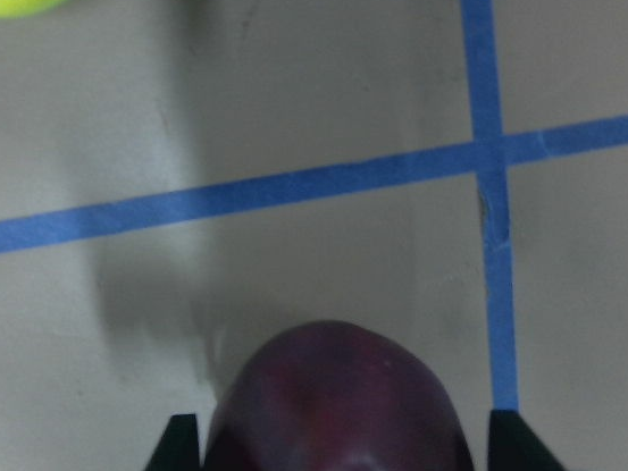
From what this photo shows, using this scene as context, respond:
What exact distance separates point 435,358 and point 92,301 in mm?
118

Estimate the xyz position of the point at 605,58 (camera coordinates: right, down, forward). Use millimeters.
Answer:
(94, -57, 172)

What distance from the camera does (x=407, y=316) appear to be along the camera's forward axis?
18.3 centimetres

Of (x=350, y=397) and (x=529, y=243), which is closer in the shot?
(x=350, y=397)

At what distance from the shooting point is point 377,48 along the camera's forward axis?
0.527ft

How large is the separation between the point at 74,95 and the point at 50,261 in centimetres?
5.1

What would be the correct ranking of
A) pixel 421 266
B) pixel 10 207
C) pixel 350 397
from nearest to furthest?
pixel 350 397 → pixel 10 207 → pixel 421 266

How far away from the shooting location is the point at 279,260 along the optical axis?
6.78 inches

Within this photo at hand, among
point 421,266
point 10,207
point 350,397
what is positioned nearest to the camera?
point 350,397

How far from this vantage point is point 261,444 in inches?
4.92

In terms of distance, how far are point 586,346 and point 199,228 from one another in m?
0.147

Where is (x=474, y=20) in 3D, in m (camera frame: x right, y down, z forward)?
(0.049, -0.066, 0.163)

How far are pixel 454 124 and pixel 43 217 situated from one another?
13.1cm

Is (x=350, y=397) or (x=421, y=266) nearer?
(x=350, y=397)

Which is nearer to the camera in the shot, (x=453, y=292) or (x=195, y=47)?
(x=195, y=47)

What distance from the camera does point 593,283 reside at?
7.51 inches

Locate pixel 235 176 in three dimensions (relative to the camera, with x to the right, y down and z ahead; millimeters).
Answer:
(-24, -18, 164)

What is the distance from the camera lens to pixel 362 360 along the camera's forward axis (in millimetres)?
151

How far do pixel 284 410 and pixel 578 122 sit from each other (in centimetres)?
13.2

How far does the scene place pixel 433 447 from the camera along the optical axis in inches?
5.40

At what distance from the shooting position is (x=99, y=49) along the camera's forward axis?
0.490 ft

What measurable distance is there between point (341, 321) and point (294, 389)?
0.047m

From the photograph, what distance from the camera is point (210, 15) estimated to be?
15.1cm
